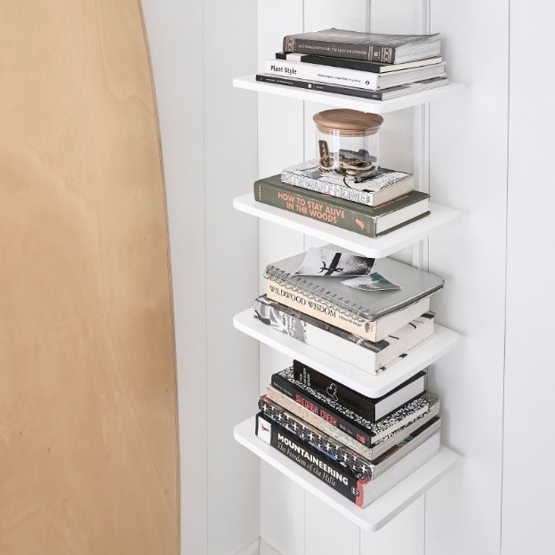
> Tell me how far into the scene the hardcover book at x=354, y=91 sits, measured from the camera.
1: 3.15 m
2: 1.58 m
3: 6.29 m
2
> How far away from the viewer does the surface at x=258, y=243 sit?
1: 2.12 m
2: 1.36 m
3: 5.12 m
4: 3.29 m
1
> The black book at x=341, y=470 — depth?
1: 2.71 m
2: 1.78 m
2
